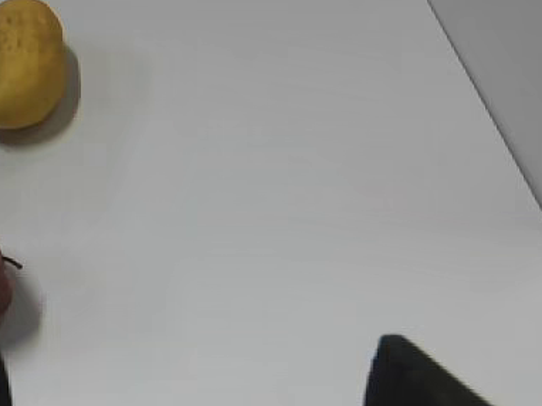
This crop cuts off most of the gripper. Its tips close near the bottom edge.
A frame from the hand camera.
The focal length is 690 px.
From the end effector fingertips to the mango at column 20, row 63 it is 0.375 meters.
